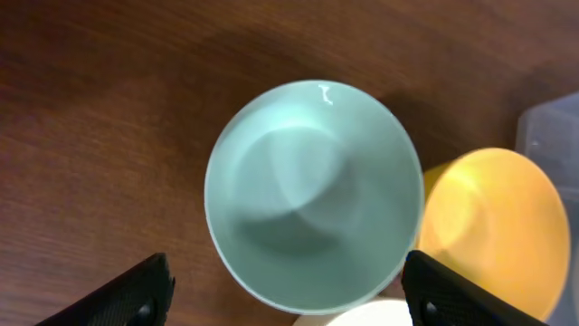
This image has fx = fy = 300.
Q1. Imagine wiping the image blank with a sideways stroke beginning at the left border. Does the yellow bowl near [489, 225] vanish ahead of the centre point?
A1. No

Q2. Is the part of the yellow bowl near [489, 225] lost if only the left half of the frame is kept?
A2. Yes

